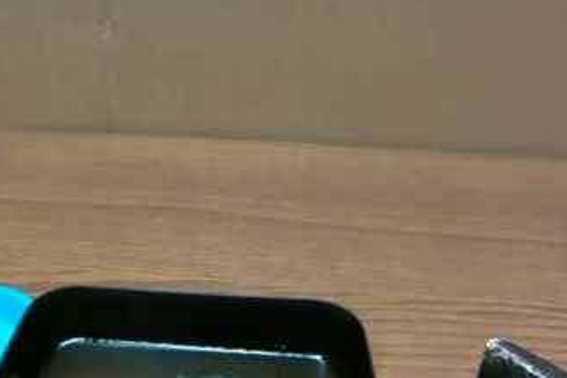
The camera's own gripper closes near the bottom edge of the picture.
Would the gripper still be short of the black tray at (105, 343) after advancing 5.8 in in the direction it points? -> Yes
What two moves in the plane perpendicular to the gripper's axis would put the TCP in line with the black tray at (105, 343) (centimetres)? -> 5.8 cm to the left, 17.2 cm down
